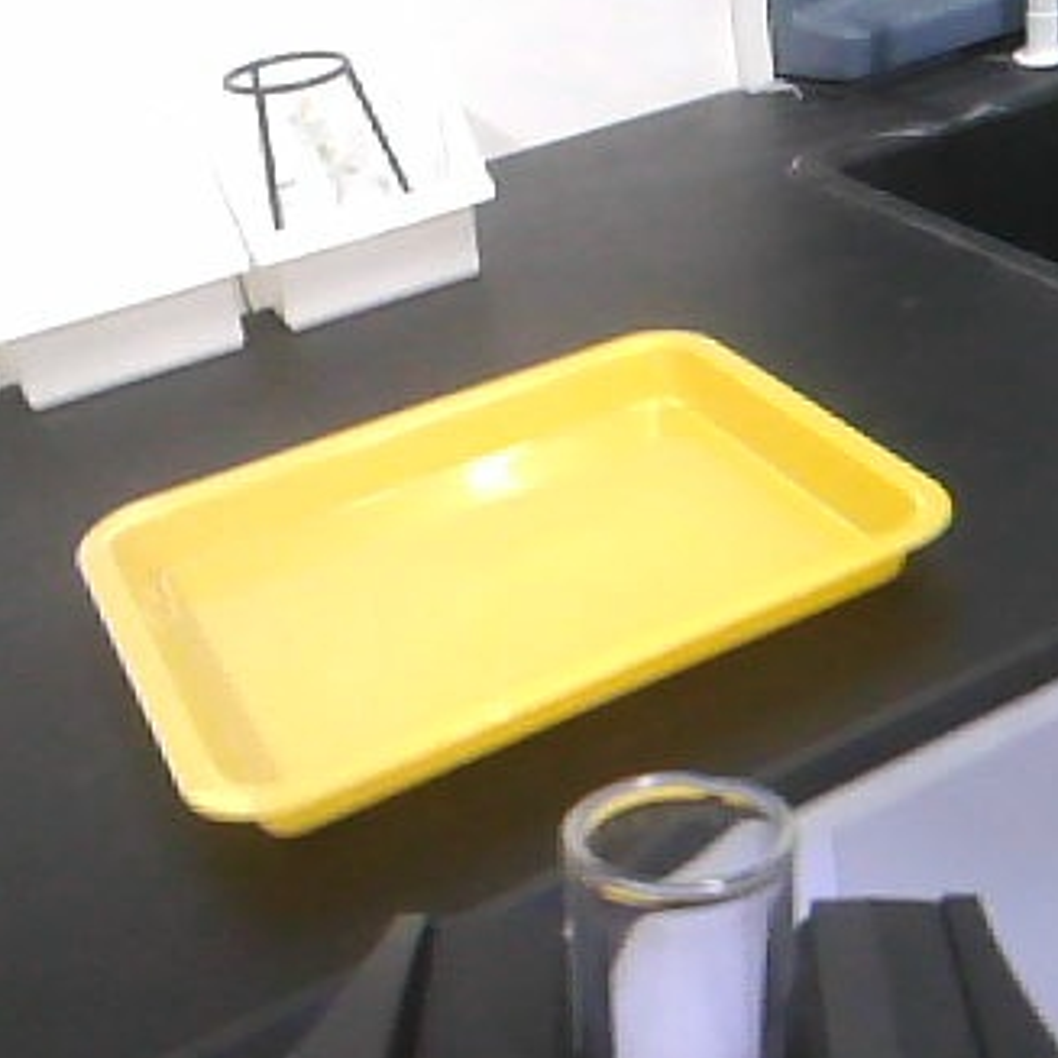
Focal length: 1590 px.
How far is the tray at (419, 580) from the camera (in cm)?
70.9
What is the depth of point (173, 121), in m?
1.007
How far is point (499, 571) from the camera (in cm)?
73.4
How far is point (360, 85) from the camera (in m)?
1.026
